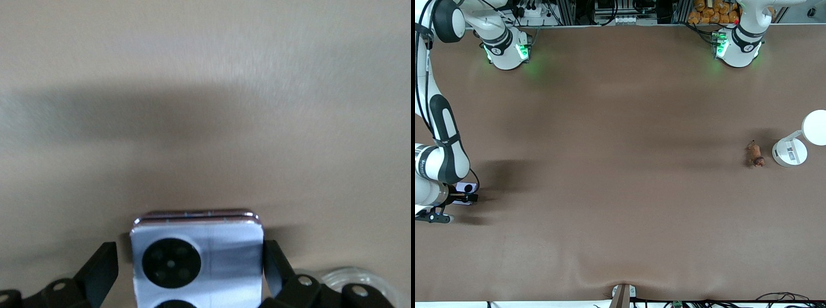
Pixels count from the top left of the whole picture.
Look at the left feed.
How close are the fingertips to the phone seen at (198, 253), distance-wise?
Approx. 0.023 m.
